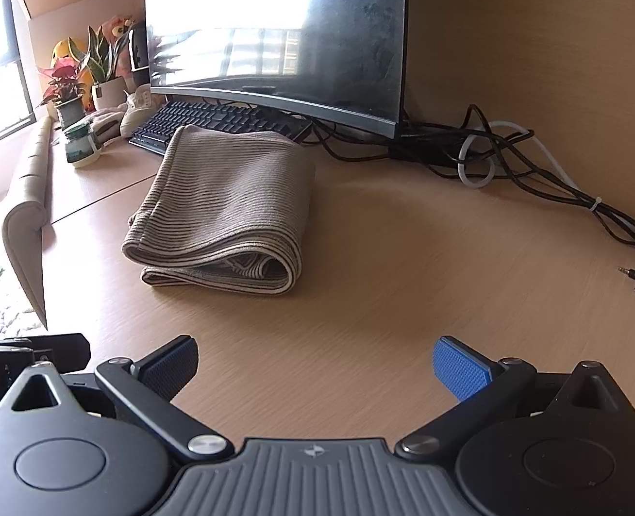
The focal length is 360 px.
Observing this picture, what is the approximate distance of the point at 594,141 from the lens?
309mm

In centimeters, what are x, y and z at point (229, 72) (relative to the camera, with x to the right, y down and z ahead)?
(-13.2, -27.9, 48.6)

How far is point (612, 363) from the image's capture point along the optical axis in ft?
0.646

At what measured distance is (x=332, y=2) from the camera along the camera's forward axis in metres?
0.302

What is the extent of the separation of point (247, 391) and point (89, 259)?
27.2 cm

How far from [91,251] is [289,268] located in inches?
10.63

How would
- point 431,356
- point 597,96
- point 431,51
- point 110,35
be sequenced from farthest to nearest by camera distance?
point 110,35
point 431,51
point 597,96
point 431,356

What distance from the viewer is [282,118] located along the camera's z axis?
501 millimetres

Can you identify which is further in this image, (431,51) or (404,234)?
(431,51)

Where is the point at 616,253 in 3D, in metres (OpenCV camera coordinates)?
(0.316, -0.006, 0.288)

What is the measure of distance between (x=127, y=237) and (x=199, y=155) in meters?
0.123

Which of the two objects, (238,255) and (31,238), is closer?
(238,255)

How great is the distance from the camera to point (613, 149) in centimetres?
29.4

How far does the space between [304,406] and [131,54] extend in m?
1.124

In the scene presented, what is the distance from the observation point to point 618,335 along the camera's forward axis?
21.5 cm

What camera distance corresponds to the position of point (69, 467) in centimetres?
4.1

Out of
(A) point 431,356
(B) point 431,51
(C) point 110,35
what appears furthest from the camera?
(C) point 110,35

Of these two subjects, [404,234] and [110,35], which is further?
[110,35]

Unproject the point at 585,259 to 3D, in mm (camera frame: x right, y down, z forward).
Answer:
(264, 1, 289)

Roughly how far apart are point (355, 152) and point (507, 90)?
23.3 centimetres

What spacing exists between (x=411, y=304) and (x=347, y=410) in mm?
103

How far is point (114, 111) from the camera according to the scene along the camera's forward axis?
30.87 inches

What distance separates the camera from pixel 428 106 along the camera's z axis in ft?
1.527
